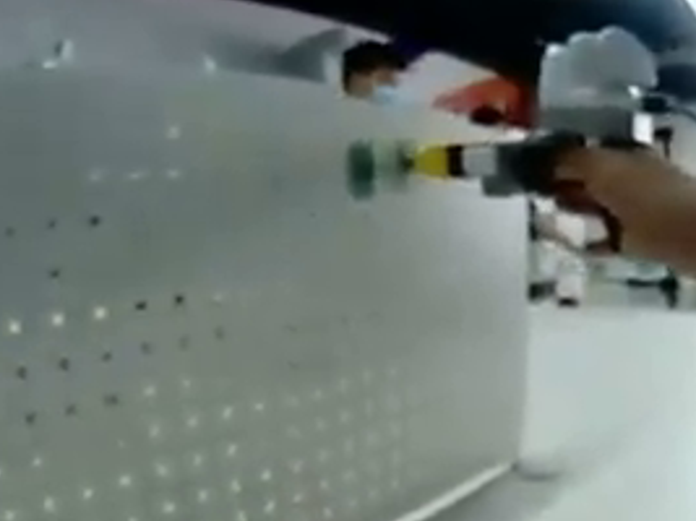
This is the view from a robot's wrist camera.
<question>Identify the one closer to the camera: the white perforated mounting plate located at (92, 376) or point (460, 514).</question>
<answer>The white perforated mounting plate located at (92, 376).</answer>
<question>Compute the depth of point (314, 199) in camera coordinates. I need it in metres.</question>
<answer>0.395 m.</answer>
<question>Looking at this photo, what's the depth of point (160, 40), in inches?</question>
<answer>105.9 in.</answer>
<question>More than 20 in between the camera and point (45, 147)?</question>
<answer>No.</answer>
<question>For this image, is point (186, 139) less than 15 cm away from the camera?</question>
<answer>No.</answer>
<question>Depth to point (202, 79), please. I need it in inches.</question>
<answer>13.2 in.</answer>
